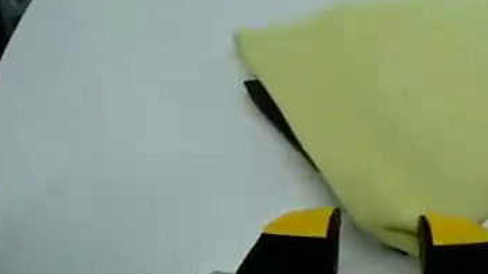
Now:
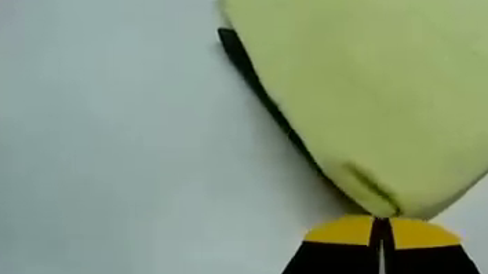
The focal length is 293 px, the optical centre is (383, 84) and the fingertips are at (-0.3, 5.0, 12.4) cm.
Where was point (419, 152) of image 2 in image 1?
[445, 181]
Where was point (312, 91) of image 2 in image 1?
[341, 137]
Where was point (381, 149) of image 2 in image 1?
[410, 185]
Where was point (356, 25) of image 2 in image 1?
[372, 58]
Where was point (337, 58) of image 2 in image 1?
[359, 99]
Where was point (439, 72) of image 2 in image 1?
[456, 95]
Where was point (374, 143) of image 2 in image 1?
[404, 181]
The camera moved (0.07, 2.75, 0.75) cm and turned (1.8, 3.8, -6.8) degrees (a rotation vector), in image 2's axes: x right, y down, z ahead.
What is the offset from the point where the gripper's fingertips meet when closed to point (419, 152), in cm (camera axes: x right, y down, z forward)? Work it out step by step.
Same point in image 1: (445, 181)
Lens distortion: too large to triangulate
Depth: about 15.5 cm
Right of the camera = (x - centre x) * depth / focal length = (419 - 383) * 15.5 / 293 = 1.9 cm
Down from the camera = (y - centre y) * depth / focal length = (152 - 84) * 15.5 / 293 = 3.6 cm
From the fingertips = (right, down, depth) - fingertips = (1.9, 3.6, 15.5) - (-0.3, 5.0, 12.4) = (2.2, -1.4, 3.1) cm
If I closed now, would that point be between the fingertips? no
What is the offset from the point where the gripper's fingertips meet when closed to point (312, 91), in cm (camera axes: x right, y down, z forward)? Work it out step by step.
Same point in image 1: (341, 137)
Lens distortion: small
Corrected for the turn = (341, 137) rotated by (-1.8, -3.8, 6.8) degrees = (314, 141)
Disparity in y = 141 - 91 = 50 px
Pixels from centre = 141 - 84 = 57 px
Depth = (focal length * move down - pixels from centre * move ahead) / disparity = (293 * 2.75 - 57 * 0.75) / 50 = (805.75 - 42.75) / 50 = 763 / 50 = 15.3 cm
Right of the camera = (x - centre x) * depth / focal length = (312 - 383) * 15.3 / 293 = -3.7 cm
Down from the camera = (y - centre y) * depth / focal length = (91 - 84) * 15.3 / 293 = 0.4 cm
From the fingertips = (right, down, depth) - fingertips = (-3.7, 0.4, 15.3) - (-0.3, 5.0, 12.4) = (-3.4, -4.6, 2.9) cm
If I closed now, would that point be between the fingertips? no
